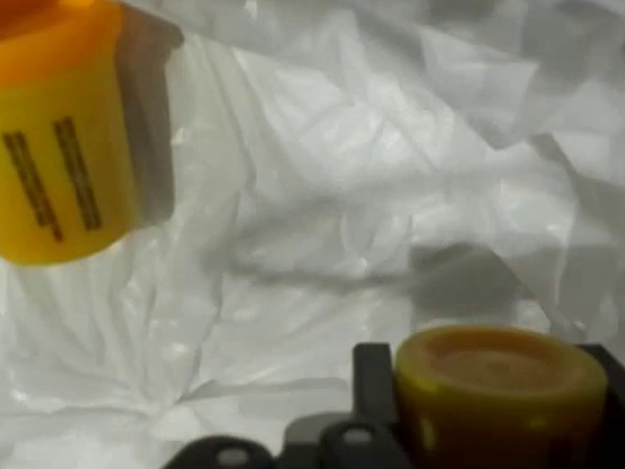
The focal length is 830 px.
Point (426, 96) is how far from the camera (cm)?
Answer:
Maybe 19.5 centimeters.
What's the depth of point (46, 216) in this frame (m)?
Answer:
It's about 0.191 meters away.
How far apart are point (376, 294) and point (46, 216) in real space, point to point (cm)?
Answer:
The distance is about 8.9 centimeters.
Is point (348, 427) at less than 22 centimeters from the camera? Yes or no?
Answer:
Yes
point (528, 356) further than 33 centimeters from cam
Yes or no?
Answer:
No
